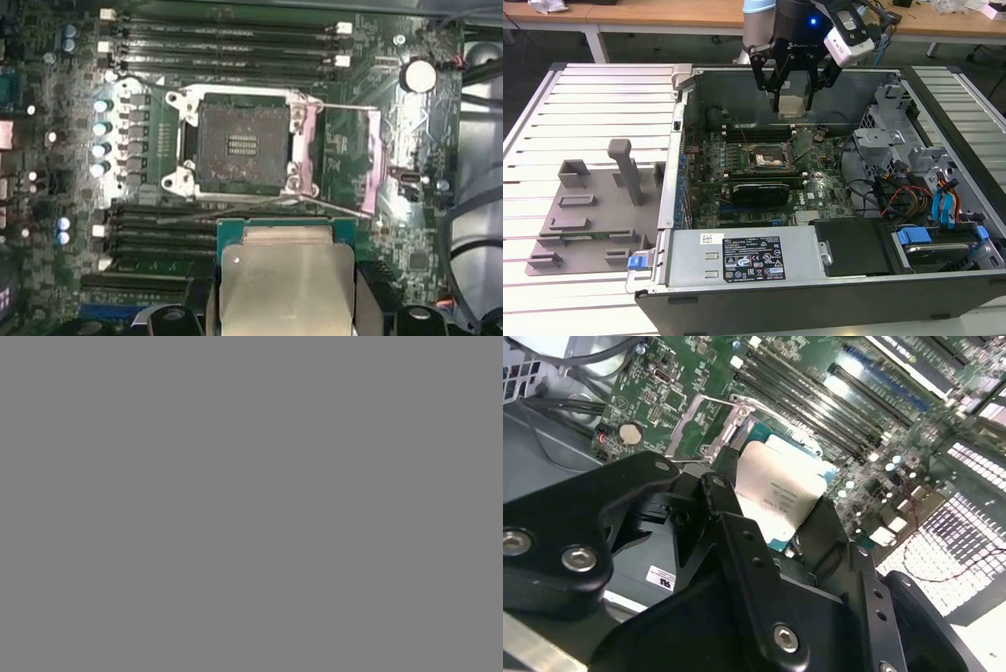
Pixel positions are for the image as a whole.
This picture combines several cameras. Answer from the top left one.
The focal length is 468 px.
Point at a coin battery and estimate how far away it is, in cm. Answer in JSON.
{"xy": [419, 73], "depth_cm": 30.5}
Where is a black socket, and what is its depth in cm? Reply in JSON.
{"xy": [244, 144], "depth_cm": 30.5}
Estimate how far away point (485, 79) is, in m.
0.322
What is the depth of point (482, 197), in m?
0.264
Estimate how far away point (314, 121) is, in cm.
30.7
